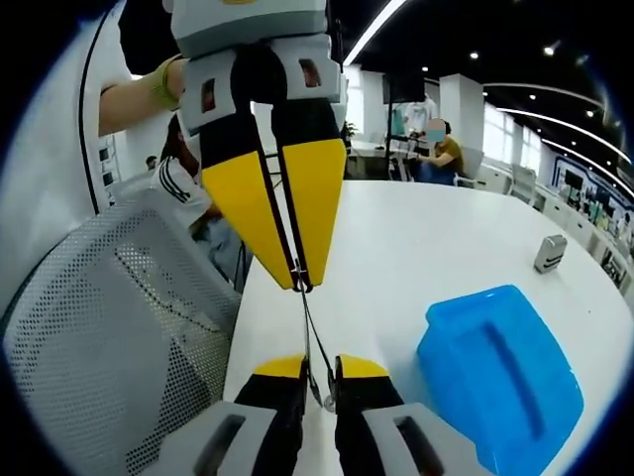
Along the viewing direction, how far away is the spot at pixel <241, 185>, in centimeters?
5.8 cm.
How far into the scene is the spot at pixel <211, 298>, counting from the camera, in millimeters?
187 mm.
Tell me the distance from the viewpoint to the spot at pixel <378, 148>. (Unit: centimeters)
188.5 cm.
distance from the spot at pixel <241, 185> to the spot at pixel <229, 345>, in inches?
7.3 in.
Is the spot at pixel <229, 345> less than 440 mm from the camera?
Yes.
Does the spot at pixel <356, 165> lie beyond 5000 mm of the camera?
No.
